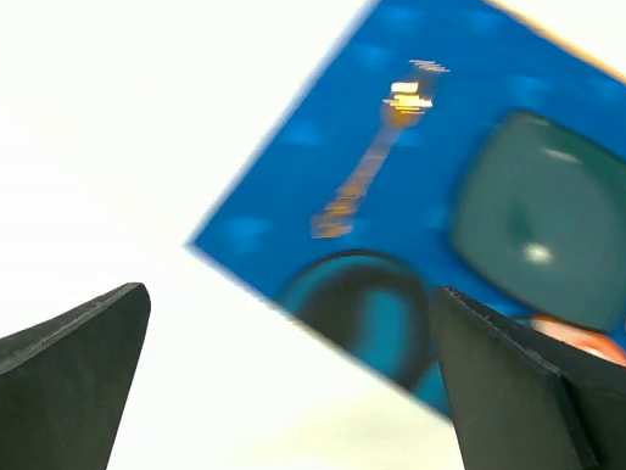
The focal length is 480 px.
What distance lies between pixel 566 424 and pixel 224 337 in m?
0.36

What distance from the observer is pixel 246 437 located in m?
0.39

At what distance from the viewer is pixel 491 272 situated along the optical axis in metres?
0.43

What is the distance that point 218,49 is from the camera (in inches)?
18.96

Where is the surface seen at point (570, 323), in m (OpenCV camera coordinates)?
(0.236, 0.081, 0.435)

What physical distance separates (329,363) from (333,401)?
0.03 meters

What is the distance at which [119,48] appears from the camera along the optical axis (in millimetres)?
471

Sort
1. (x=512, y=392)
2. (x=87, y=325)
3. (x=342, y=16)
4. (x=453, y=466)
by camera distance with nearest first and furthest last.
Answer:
(x=512, y=392), (x=87, y=325), (x=453, y=466), (x=342, y=16)

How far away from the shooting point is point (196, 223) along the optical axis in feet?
1.42

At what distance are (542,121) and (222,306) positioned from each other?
1.190ft

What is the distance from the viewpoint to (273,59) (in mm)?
484

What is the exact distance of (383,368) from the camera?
416 mm

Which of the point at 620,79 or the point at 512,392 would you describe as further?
the point at 620,79

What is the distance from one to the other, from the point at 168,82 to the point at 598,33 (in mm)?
475

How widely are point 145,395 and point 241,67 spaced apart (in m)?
0.32

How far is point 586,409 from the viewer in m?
0.07

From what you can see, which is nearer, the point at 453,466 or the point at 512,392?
the point at 512,392

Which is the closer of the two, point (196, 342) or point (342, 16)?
point (196, 342)

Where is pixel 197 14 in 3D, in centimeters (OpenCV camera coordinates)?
(-11.9, -22.9, 49.0)

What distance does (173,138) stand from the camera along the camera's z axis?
0.45 m

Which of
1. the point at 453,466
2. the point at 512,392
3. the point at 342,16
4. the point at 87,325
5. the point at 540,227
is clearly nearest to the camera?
the point at 512,392

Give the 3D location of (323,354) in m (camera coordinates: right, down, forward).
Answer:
(0.009, 0.105, 0.414)

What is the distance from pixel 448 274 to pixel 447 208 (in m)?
0.06
